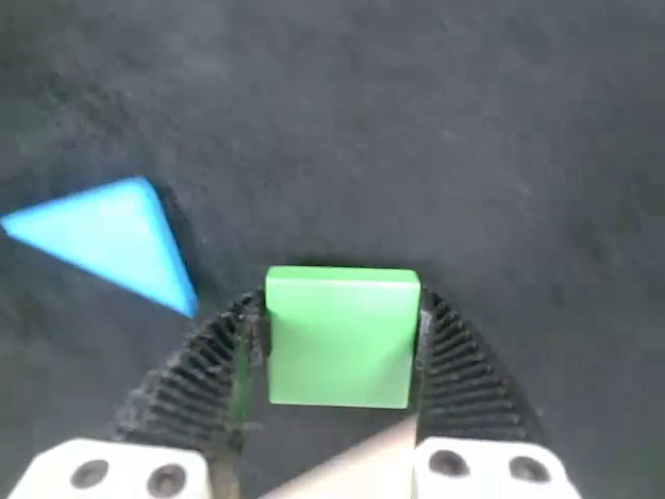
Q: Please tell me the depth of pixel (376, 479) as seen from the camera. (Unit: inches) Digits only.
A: 6.4
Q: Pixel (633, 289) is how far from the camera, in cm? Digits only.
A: 13.6
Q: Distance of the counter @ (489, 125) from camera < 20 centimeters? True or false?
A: true
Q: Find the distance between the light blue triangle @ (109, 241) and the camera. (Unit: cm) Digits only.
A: 12.4
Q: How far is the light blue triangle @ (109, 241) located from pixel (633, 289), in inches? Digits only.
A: 5.8
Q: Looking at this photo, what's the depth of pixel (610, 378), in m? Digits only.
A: 0.150
